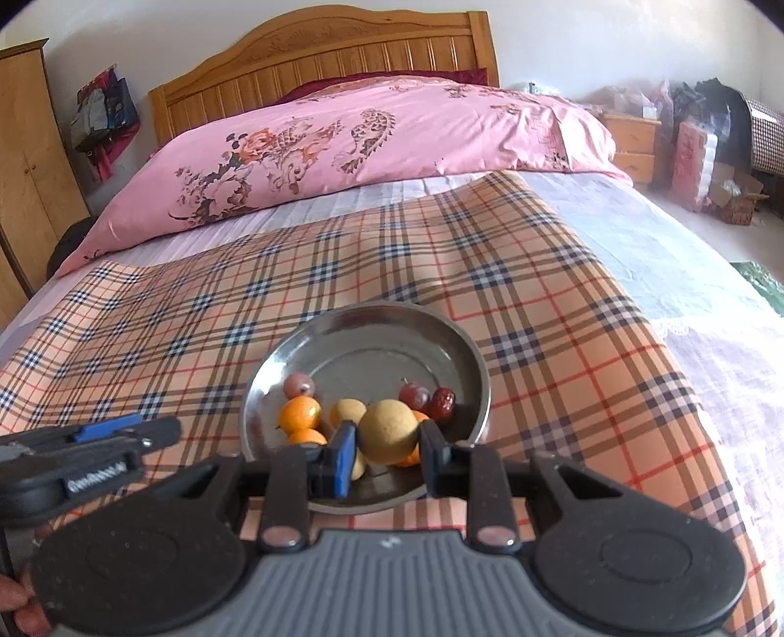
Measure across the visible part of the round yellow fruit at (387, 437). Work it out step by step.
Actual size: about 2.5 cm
Edge pixels: (387, 399), (387, 464)
Size in pixels = 464 - 399 = 65 px
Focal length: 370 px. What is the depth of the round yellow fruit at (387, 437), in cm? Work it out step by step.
Depth = focal length * actual size / size in pixels = 370 * 2.5 / 65 = 14.2 cm
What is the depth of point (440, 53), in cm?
144.2
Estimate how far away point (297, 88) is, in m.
1.51
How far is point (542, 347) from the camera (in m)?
0.30
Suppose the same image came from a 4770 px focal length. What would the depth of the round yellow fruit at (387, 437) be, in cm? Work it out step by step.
Depth = focal length * actual size / size in pixels = 4770 * 2.5 / 65 = 183.5 cm
